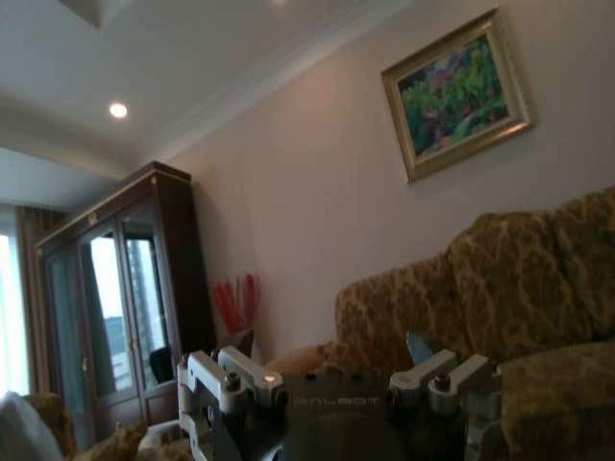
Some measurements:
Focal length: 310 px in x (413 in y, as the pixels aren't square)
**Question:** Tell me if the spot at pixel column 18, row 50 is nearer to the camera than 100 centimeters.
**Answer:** No

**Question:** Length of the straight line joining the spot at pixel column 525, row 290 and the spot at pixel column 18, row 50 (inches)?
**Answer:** 124.9

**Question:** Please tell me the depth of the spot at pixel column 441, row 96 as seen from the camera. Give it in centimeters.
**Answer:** 215.8

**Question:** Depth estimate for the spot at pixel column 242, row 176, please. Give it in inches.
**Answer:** 106.5

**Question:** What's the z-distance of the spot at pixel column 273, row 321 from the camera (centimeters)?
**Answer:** 248.4

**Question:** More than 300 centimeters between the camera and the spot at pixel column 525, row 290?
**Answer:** No

